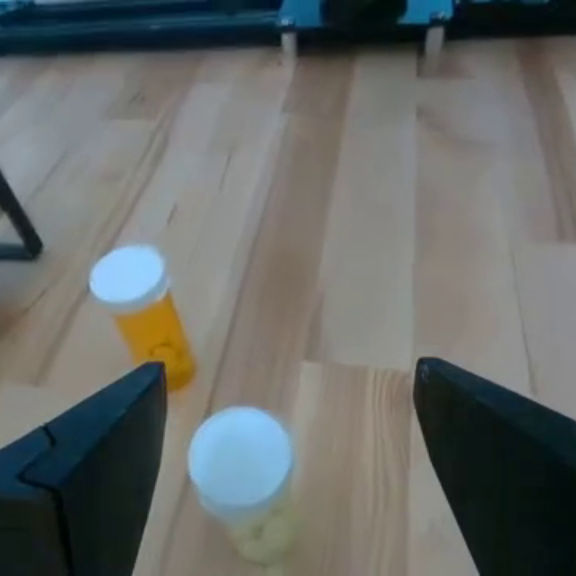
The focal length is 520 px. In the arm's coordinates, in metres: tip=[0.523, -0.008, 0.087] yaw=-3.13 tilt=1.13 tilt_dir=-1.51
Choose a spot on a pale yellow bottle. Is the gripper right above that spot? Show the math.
Pale yellow bottle: at (244, 477)
Going straight down, the gripper lands at: (295, 447)
Gap right in the image: about -0.013 m
Gap up in the image: about -0.007 m
Image right, in the arm's axes = (cos(yaw), sin(yaw)) = (cos(-3.13), sin(-3.13)) = (-1.000, -0.012)
Image up, in the arm's axes = (-sin(yaw), cos(yaw)) = (0.012, -1.000)
Move = gap right * image right + gap up * image up = -0.013 * (-1.000, -0.012) + (-0.007) * (0.012, -1.000) = (0.013, 0.007) m
New position = tip + move = (0.523, -0.008) + (0.013, 0.007) = (0.536, -0.001) m
Distance to move = sqrt(0.013^2 + 0.007^2) = 0.015 m
Lined up (within 0.02 m)? 0.015 < 0.02, so yes
